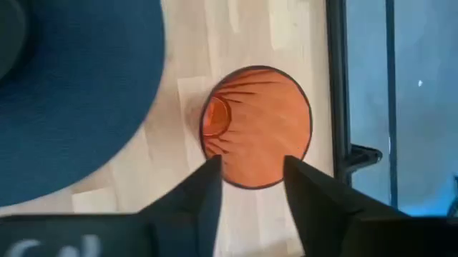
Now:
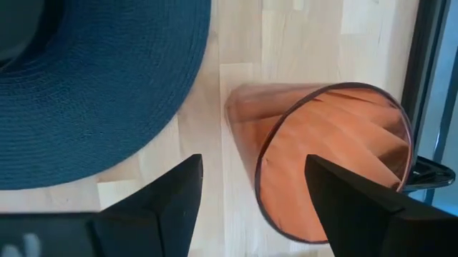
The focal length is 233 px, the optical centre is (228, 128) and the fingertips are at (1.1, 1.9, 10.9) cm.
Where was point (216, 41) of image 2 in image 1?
[172, 61]
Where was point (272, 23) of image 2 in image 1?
[217, 44]
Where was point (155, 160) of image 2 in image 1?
[127, 168]
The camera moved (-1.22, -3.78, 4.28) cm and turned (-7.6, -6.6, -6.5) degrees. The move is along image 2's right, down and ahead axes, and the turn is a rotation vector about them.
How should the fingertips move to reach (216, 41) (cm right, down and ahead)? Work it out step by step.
Same point in image 1: (172, 61)
Lens distortion: small
Without the rotation = (172, 61) rotated by (7.6, 6.6, 6.5) degrees = (208, 23)
Shift in y = 23 − 41 = -18 px
Pixels from centre = 23 − 128 = -105 px
Depth = (focal length × move down − pixels from centre × move ahead) ÷ shift = (233 × (-3.78) − (-105) × 4.28) ÷ (-18) = (-880.74 − (-449.4)) ÷ (-18) = -431.34 ÷ (-18) = 24.0 cm
Right of the camera = (x − centre x) × depth ÷ focal length = (216 − 228) × 24.0 ÷ 233 = -1.2 cm
Down from the camera = (y − centre y) × depth ÷ focal length = (41 − 128) × 24.0 ÷ 233 = -9.0 cm
From the fingertips = (right, down, depth) − fingertips = (-1.2, -9.0, 24.0) − (1.1, 1.9, 10.9) = (-2.3, -10.9, 13.1) cm
Would the fingertips close on that exact spot? no
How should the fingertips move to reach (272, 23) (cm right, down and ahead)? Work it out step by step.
Same point in image 1: (217, 44)
Lens distortion: small
Without the rotation = (217, 44) rotated by (7.6, 6.6, 6.5) degrees = (256, 8)
Shift in x = 256 − 272 = -16 px
Pixels from centre = 256 − 228 = 28 px
Depth = (focal length × move right − pixels from centre × move ahead) ÷ shift = (233 × (-1.22) − 28 × 4.28) ÷ (-16) = (-284.26 − 119.84) ÷ (-16) = -404.1 ÷ (-16) = 25.3 cm
Right of the camera ≈ 4.8 cm
Down from the camera ≈ -11.5 cm
From the fingertips = (right, down, depth) − fingertips = (4.8, -11.5, 25.3) − (1.1, 1.9, 10.9) = (3.7, -13.4, 14.4) cm
Would the fingertips close on that exact spot? no
